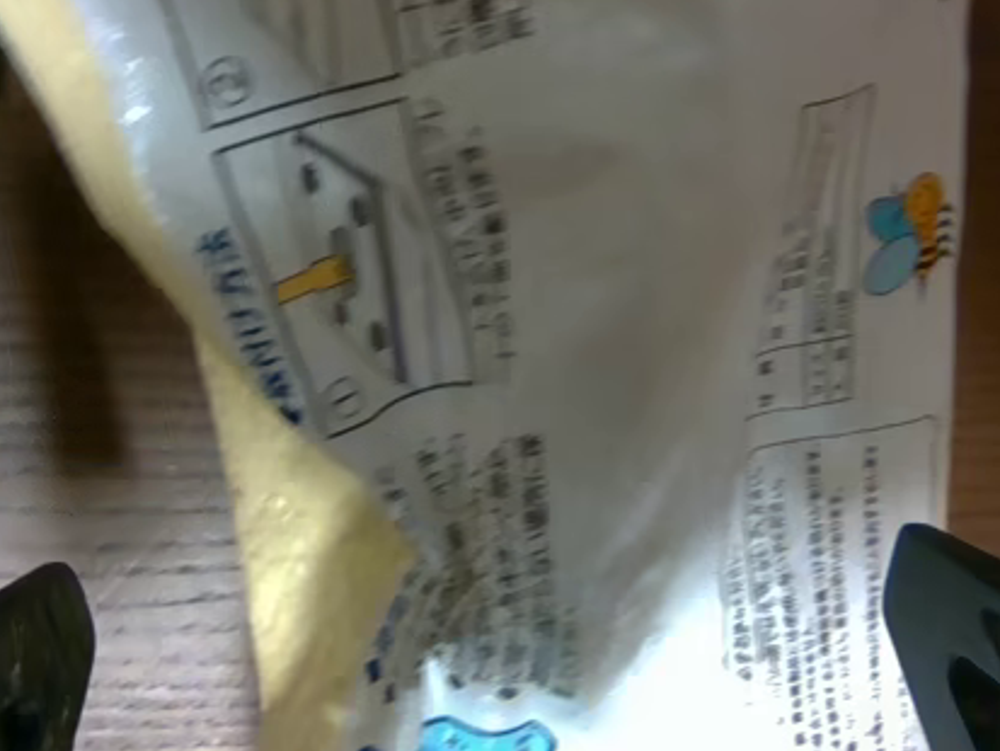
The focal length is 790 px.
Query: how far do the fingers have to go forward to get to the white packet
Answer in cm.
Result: About 0.5 centimetres.
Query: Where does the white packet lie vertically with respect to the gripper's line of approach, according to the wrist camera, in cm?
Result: The white packet is 5.7 centimetres up.
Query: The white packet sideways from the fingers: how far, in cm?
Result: Something like 0.8 centimetres to the right.
